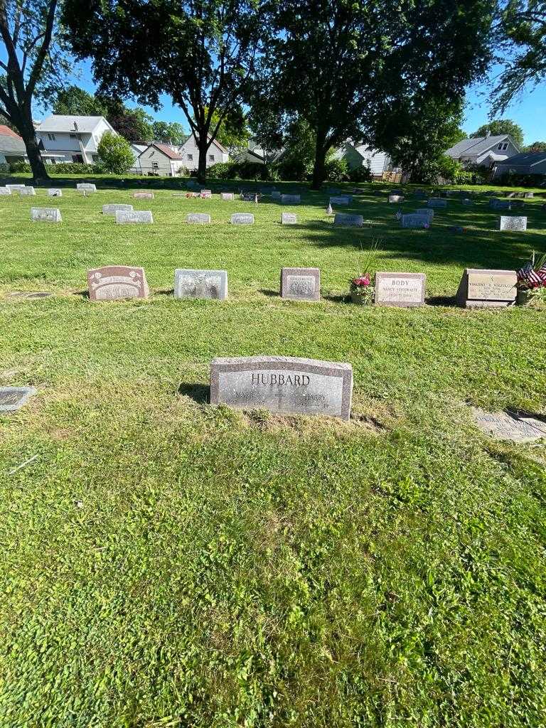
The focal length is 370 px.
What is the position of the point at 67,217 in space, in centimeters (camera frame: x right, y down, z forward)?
(-864, -616, 1573)

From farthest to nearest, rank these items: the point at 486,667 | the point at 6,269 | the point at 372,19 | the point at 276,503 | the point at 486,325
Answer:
the point at 372,19
the point at 6,269
the point at 486,325
the point at 276,503
the point at 486,667

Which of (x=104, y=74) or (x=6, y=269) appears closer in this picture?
(x=6, y=269)

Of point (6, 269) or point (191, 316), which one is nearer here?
point (191, 316)

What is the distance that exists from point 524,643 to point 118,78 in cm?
4074

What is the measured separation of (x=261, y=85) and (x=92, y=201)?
1954 cm

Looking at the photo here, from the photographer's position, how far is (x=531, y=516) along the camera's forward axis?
2.85 metres

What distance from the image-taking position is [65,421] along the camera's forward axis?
3.79 metres

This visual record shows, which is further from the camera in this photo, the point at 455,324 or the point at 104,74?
the point at 104,74

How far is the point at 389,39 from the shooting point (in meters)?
25.0

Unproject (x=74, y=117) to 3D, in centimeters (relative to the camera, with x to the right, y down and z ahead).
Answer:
(-3415, -4234, 6444)

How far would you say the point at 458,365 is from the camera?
510cm

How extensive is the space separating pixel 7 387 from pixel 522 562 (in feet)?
16.7

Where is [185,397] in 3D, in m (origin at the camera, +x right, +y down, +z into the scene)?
(-0.98, 0.37, 4.23)

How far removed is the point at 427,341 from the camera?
5.80 m

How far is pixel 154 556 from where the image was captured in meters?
2.49

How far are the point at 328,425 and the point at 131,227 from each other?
514 inches

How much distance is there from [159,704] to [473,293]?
7503 millimetres

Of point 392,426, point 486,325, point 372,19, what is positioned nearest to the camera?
point 392,426

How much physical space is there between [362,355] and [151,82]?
3685cm

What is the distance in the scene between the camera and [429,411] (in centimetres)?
407

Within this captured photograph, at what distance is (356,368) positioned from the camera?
16.1 feet

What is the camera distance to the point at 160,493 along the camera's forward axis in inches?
116
